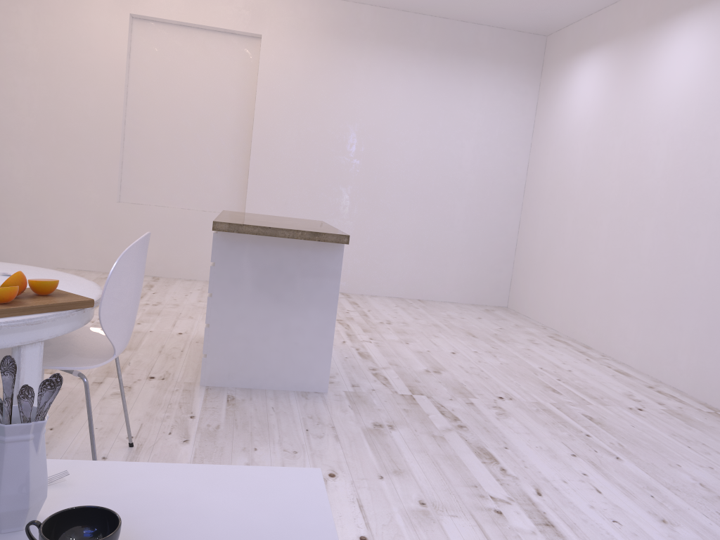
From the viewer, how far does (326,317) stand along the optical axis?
3209mm

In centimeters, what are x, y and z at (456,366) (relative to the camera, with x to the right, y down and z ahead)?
(64, 64, 411)

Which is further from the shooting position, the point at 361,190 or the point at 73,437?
the point at 361,190

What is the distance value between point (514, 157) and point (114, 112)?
13.4 ft

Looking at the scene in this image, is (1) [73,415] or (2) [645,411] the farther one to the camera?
(2) [645,411]

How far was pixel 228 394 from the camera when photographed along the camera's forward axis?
3.06 m

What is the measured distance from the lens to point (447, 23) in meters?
6.39

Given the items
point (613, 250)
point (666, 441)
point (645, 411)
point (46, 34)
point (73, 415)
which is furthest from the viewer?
point (46, 34)

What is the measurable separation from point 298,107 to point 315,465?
4557 mm

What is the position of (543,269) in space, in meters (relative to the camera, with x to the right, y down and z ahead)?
(1.83, 0.00, 6.19)

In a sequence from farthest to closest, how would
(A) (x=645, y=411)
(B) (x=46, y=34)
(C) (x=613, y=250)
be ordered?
(B) (x=46, y=34), (C) (x=613, y=250), (A) (x=645, y=411)

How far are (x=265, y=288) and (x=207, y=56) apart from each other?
389 cm

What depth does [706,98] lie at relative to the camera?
417 cm

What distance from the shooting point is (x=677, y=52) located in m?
4.51

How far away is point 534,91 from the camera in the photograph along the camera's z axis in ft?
21.8

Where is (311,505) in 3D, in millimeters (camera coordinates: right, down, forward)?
(-65, 319, 845)

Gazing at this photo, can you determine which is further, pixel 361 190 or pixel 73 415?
pixel 361 190

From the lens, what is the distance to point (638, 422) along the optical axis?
3.38 meters

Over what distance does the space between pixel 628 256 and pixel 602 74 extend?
5.64 ft

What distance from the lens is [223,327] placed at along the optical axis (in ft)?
10.2

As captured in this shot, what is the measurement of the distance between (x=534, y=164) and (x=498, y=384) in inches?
138

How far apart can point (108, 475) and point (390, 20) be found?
614 cm

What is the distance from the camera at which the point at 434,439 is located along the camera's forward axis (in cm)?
279
